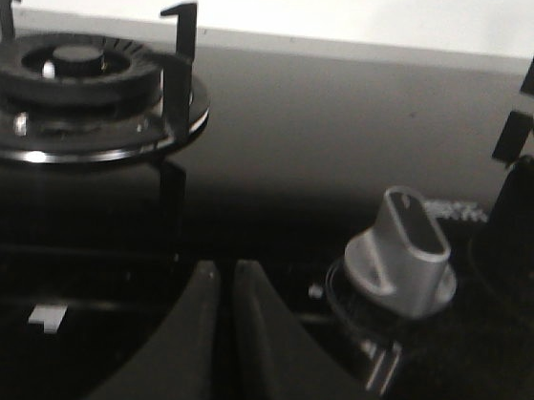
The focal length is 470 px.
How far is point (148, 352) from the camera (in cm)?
7.4
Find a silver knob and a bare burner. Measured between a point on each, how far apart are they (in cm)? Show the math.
Silver knob: at (402, 255), depth ~ 17.0 cm
Bare burner: at (71, 85), depth ~ 28.3 cm
Difference across the image ~ 17.6 cm
Depth difference = 28.3 - 17.0 = 11.3 cm
Straight-line distance = sqrt(difference across the image**2 + depth difference**2) = sqrt(17.6**2 + 11.3**2) = 20.9 cm
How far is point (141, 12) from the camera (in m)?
0.570
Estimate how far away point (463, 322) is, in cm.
19.0
